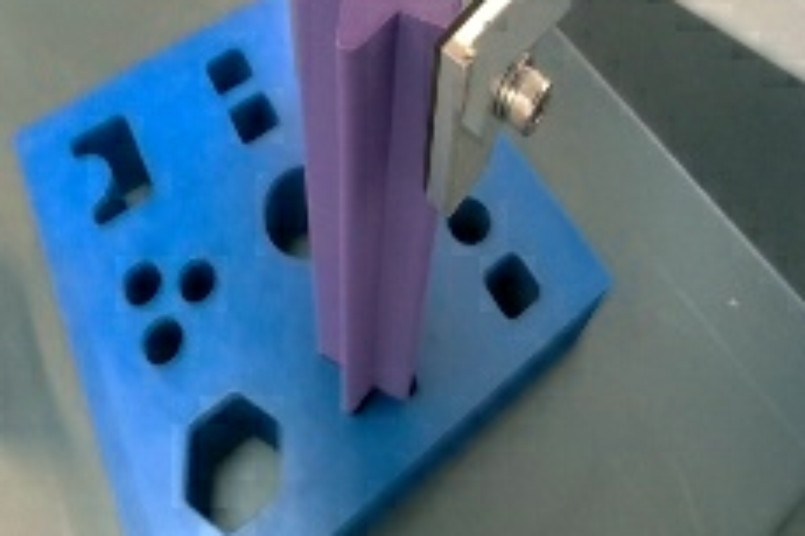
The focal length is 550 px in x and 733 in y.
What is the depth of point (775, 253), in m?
0.317
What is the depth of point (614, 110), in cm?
37.0
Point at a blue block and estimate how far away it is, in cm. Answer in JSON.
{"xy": [173, 162], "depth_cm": 29.0}
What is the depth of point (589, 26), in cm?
38.0
